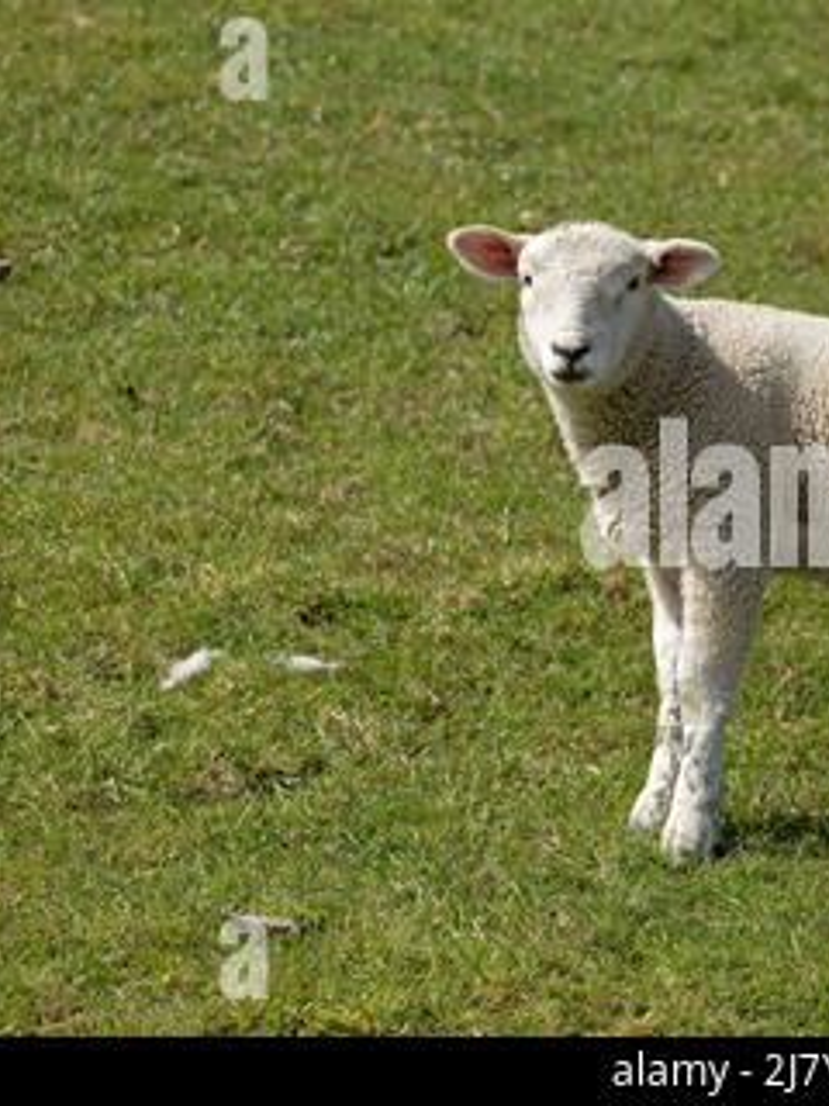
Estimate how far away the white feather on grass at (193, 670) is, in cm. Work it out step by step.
Opposite edges: (159, 685), (219, 653)
Real size ≈ 27.4 cm
Size in the image = sqrt((219 - 159)^2 + (685 - 653)^2) = 68 px
Focal length ≈ 2510 px
Depth = focal length * real size / size in the image = 2510 * 27.4 / 68 = 1011.4 cm
